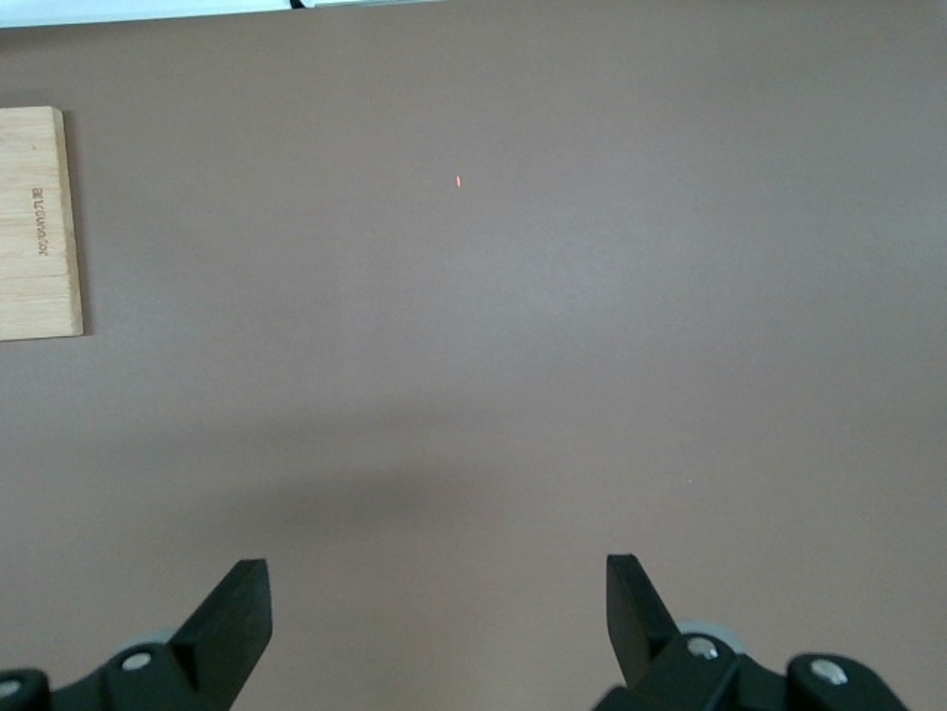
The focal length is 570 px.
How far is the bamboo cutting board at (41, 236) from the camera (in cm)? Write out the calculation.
Physical size ~ 23.7 cm
Endpoints: (41, 107), (41, 336)
Size in the image = 336 - 107 = 229 px
Depth = focal length * physical size / size in the image = 570 * 23.7 / 229 = 59.0 cm
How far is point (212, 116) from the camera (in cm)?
60.5
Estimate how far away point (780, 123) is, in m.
0.613
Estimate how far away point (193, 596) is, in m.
0.630
